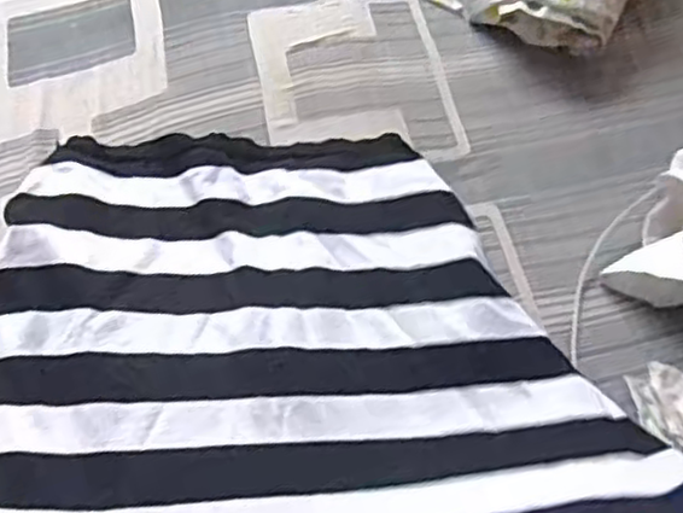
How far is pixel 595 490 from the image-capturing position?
0.689 metres

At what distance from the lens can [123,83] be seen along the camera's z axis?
0.862 m

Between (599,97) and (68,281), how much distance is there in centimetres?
66.0

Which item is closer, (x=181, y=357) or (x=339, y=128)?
(x=181, y=357)

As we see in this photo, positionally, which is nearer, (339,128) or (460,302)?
(460,302)

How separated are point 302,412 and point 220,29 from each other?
459mm

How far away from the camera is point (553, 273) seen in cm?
85.0

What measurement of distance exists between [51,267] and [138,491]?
0.678 feet

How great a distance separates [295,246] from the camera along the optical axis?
2.555 ft

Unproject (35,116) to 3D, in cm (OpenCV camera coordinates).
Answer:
(-32.5, -14.7, 82.1)

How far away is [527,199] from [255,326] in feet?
1.079

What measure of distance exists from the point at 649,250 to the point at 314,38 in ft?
1.379

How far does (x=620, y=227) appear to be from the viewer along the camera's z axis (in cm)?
87.7

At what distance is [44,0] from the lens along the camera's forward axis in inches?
35.50

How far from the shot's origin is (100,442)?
0.673 metres

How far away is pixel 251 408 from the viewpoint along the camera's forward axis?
2.329ft

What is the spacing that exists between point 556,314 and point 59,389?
1.532ft

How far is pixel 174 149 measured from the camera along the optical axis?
807 millimetres

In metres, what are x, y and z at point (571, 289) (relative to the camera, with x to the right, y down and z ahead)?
(0.218, 0.026, 0.845)

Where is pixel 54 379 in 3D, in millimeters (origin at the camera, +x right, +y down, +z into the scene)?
(-249, 105, 702)

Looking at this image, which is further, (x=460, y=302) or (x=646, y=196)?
(x=646, y=196)
